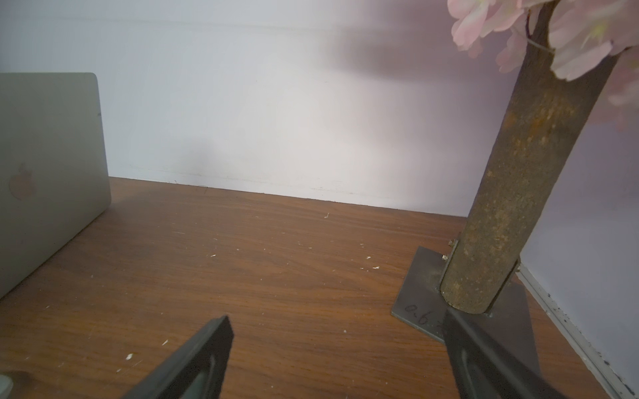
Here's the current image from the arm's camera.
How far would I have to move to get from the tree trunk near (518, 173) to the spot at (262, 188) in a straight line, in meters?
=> Around 0.455 meters.
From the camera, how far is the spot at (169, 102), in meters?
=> Around 0.462 meters.
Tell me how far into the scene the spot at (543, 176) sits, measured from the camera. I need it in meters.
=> Around 0.194 meters.
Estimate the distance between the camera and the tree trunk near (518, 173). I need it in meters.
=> Around 0.200 meters.
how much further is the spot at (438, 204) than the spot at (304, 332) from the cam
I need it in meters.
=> Around 0.237 meters.
